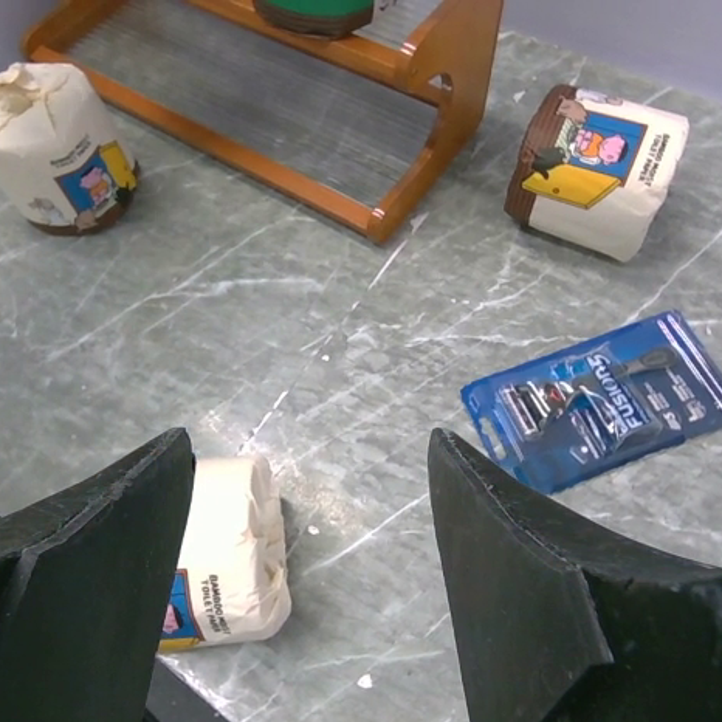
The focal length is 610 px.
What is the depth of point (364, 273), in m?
0.547
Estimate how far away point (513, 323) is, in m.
0.512
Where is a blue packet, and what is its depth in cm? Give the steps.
Position in the image: (560, 419)
Edges: (581, 343), (627, 460)
Span in pixels = √((627 - 581)² + (460 - 343)²) = 126 px
Physical span ≈ 9.8 cm
Depth = focal length × physical span / span in pixels = 610 × 9.8 / 126 = 47.4 cm
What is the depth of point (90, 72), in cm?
66.7
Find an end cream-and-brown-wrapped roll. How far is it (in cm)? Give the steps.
Position in the image: (598, 158)
Edges: (524, 141), (667, 194)
Span in pixels = √((667 - 524)² + (194 - 141)²) = 153 px
Physical span ≈ 11.2 cm
Depth = focal length × physical span / span in pixels = 610 × 11.2 / 153 = 44.7 cm
